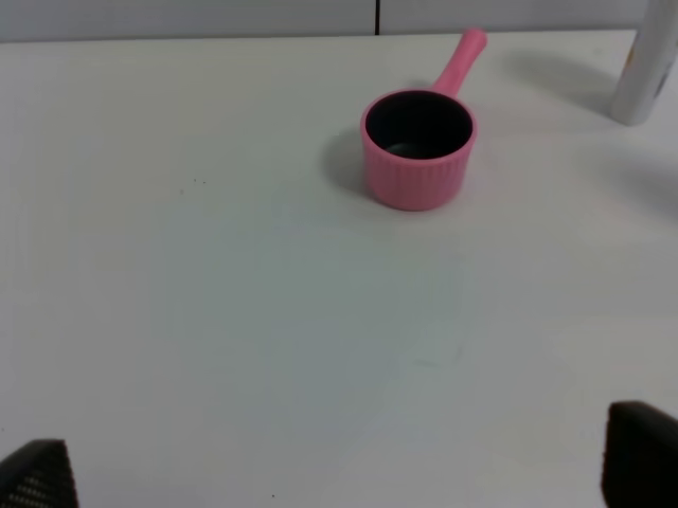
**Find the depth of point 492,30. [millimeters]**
Point 492,30 appears at a camera distance of 621mm.

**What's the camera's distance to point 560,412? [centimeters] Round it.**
Point 560,412 is at a depth of 36cm.

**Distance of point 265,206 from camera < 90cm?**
yes

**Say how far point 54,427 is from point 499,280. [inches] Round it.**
The distance from point 54,427 to point 499,280 is 11in.

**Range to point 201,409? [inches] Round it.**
Along the camera's viewing axis, point 201,409 is 14in out.

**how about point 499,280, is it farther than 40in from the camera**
no

